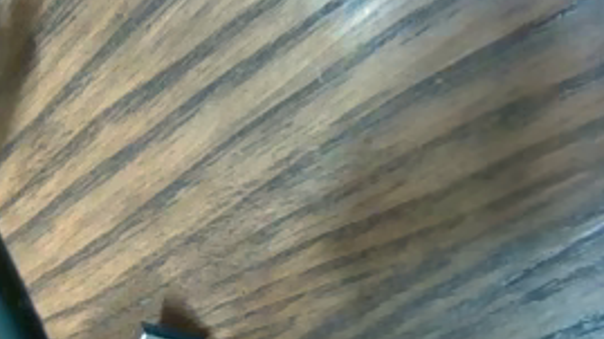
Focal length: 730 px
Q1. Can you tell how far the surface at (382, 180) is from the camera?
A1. I'd estimate 95 millimetres.

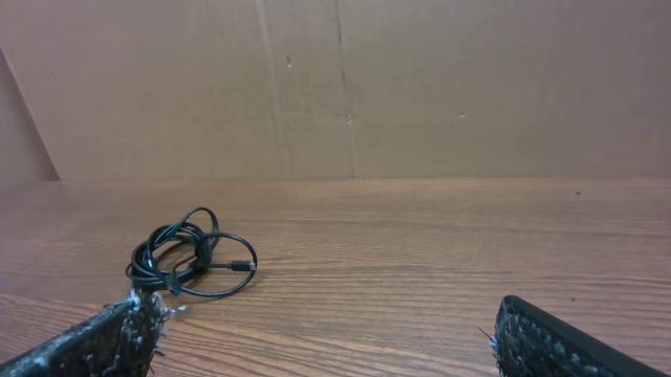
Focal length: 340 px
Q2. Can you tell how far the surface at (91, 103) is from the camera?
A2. I'd estimate 769 millimetres.

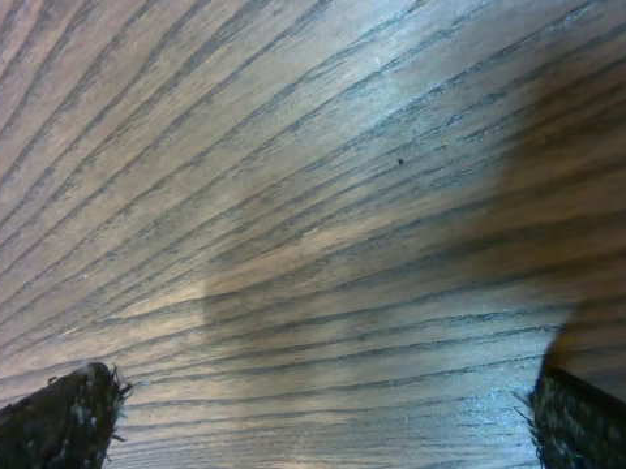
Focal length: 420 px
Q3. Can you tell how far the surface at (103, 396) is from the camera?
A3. I'd estimate 90 millimetres.

